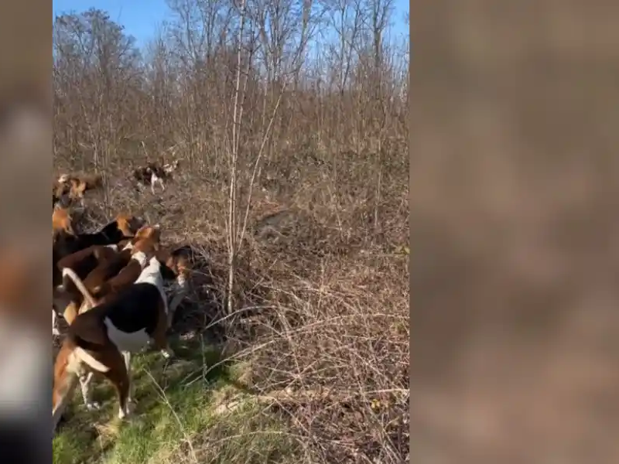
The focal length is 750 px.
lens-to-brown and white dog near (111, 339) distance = 3.29 m
